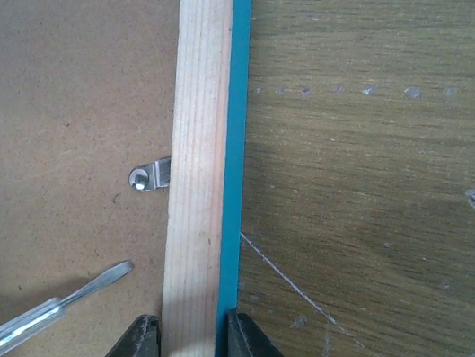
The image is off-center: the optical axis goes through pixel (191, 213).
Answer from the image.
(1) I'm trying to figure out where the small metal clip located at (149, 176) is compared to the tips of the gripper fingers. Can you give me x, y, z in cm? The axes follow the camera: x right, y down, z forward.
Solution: (-1.3, -4.4, 1.2)
